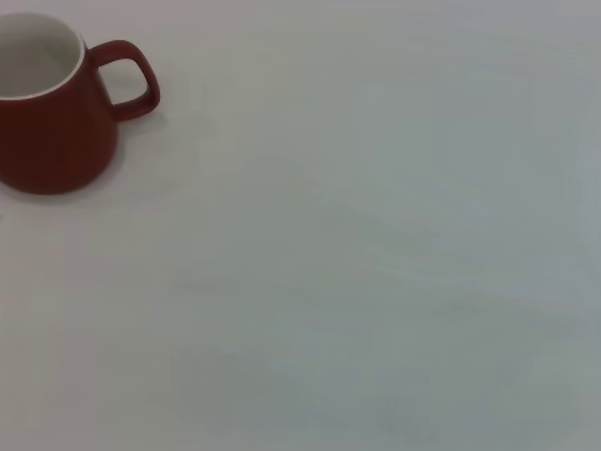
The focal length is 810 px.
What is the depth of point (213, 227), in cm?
55.2
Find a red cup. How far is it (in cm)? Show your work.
Pixel: (39, 114)
Edges: (69, 27), (69, 191)
Size in pixels = 191 - 27 = 164 px
Actual size ≈ 10.4 cm
Depth = focal length · actual size / size in pixels = 810 · 10.4 / 164 = 51.4 cm
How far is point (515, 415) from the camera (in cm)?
50.3
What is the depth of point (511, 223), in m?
0.574
